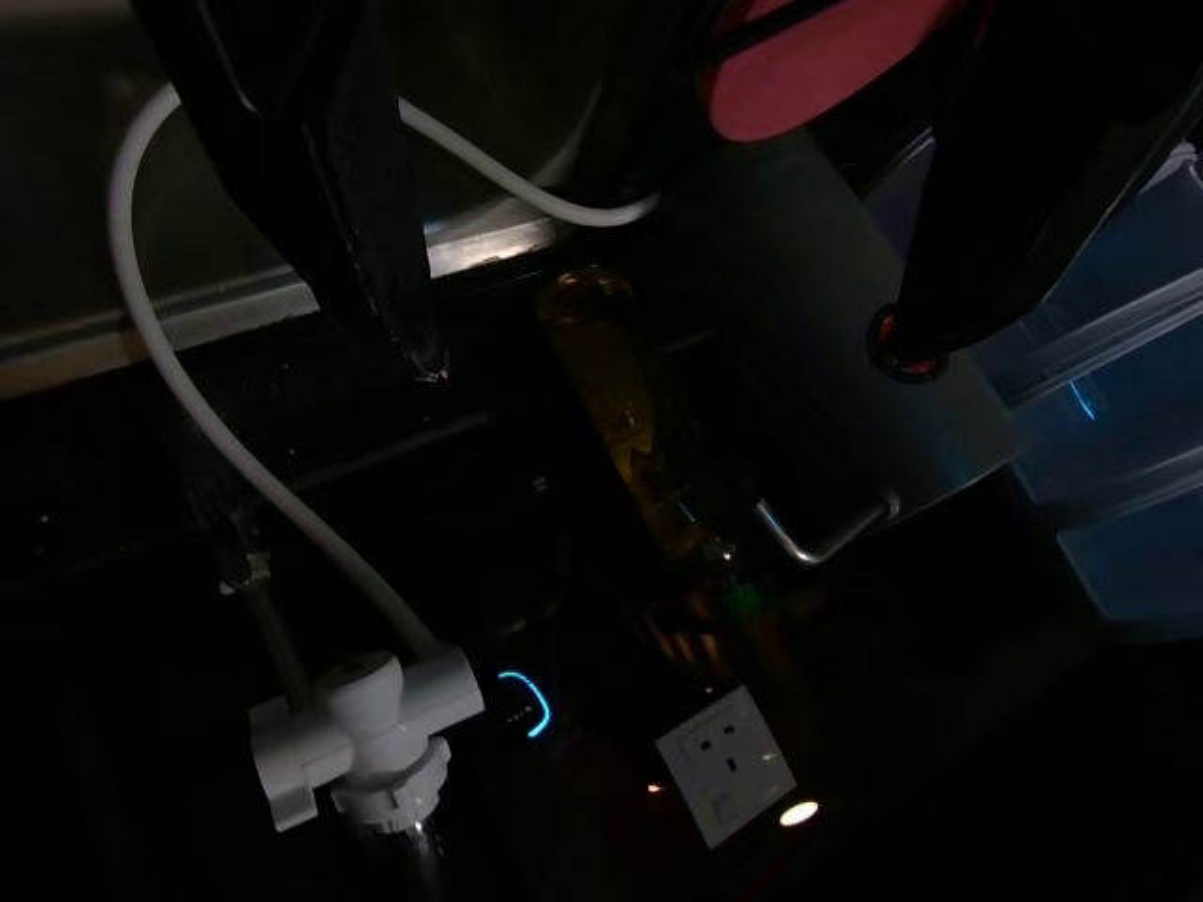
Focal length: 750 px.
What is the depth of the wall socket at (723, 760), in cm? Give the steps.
Real size ≈ 7.8 cm
Opposite edges: (699, 713), (753, 816)
Size in pixels = √((753 - 699)² + (816 - 713)²) = 116 px
Depth = focal length × real size / size in pixels = 750 × 7.8 / 116 = 50.4 cm
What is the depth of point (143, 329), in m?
0.389
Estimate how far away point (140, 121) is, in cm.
39.4
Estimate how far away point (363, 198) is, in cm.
7.5
